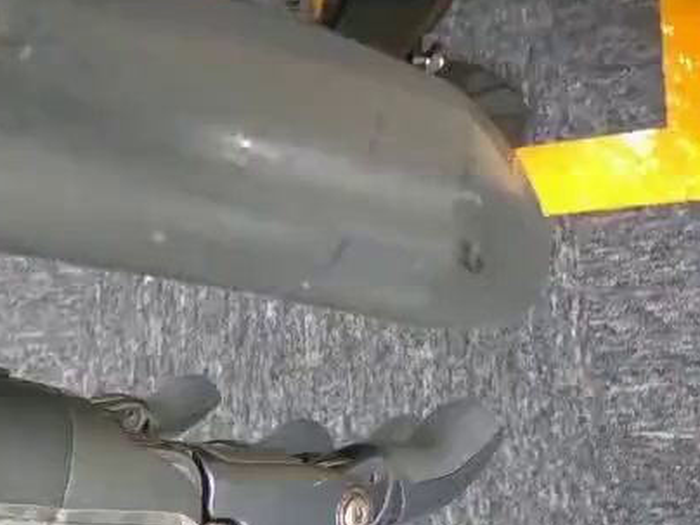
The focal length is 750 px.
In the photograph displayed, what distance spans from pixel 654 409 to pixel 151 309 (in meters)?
0.46

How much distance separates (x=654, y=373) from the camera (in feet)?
1.97

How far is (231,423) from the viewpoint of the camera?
705 mm

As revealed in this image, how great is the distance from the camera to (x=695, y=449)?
0.59 meters

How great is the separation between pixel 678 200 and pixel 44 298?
2.018 feet

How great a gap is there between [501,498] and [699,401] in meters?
0.17

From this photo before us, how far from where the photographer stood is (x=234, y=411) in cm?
70.4

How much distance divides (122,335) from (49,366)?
0.10m

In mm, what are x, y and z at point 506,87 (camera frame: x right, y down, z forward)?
(132, -149, 643)

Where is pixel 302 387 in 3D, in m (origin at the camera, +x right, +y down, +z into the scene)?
(-0.045, 0.113, 0.687)

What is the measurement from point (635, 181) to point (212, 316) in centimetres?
39.5

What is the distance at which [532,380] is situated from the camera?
626 mm

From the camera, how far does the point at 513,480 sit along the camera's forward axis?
24.54 inches

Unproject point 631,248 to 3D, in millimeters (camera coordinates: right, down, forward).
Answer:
(223, -12, 612)

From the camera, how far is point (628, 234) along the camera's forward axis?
2.015ft

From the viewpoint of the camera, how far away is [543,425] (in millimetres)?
621

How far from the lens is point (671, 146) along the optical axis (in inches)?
23.95
